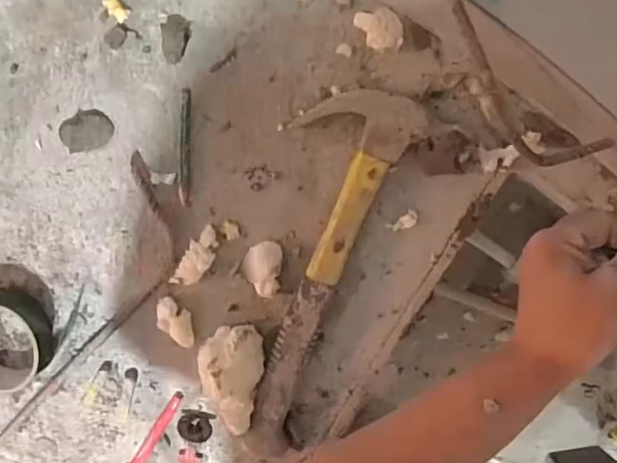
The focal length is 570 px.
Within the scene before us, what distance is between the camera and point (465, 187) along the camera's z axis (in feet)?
1.473

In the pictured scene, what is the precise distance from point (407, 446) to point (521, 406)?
0.259 ft

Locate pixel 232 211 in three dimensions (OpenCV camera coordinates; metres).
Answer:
(-0.060, -0.017, 0.447)

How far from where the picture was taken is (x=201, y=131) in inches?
17.01

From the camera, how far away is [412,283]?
472 millimetres

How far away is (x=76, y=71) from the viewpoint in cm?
41.3

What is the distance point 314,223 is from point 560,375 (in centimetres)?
22.4

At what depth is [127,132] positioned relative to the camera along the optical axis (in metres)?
0.429

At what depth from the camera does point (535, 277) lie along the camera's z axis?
0.347m

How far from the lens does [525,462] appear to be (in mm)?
1297

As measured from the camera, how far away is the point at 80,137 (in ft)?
1.368

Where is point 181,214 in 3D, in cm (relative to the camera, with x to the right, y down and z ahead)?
(-10.0, -1.7, 44.2)

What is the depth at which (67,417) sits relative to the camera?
48.0 cm

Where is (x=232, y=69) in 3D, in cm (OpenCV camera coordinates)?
(-5.9, -12.6, 42.1)
